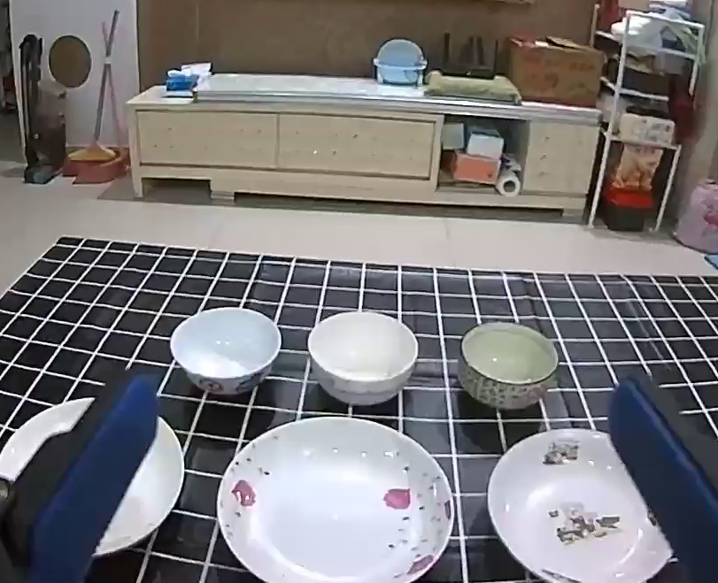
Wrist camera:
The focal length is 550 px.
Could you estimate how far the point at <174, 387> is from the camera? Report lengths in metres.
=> 0.558 metres.
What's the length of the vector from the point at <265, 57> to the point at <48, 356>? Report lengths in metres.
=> 1.772 metres.
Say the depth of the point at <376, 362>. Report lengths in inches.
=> 23.4 inches.
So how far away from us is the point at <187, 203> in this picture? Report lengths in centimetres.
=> 193.3 centimetres.
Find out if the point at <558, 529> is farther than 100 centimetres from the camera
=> No.
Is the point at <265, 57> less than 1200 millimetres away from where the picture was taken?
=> No.
